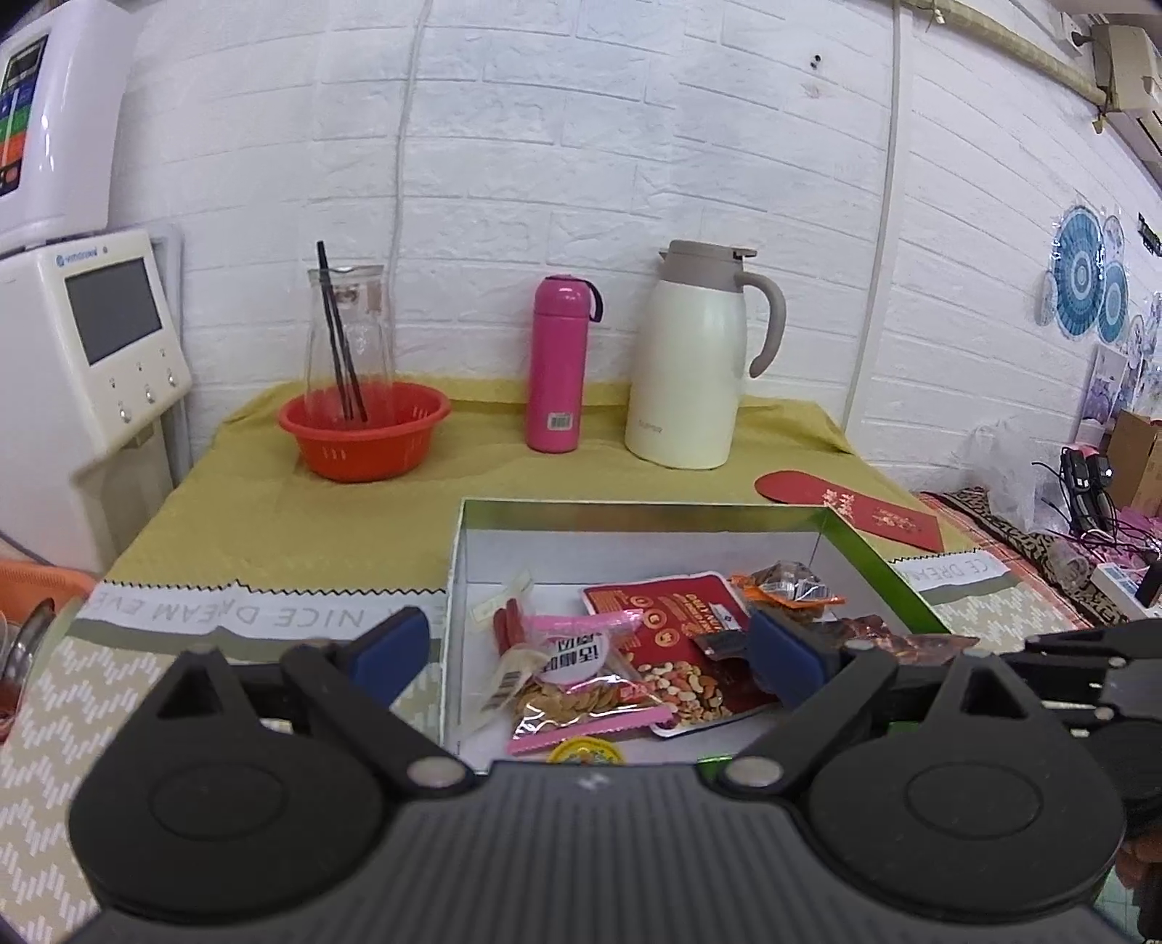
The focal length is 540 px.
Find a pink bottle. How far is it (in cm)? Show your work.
Location: (563, 300)
Endpoints: (544, 452), (573, 276)
Size in pixels = sqrt((573 - 544)**2 + (452 - 276)**2) = 178 px
Real size ~ 20.3 cm
Distance = focal length * real size / size in pixels = 540 * 20.3 / 178 = 61.6 cm
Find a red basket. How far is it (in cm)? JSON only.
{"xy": [389, 450], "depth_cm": 49.0}
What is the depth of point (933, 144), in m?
0.620
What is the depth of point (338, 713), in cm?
7.1
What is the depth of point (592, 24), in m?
0.481
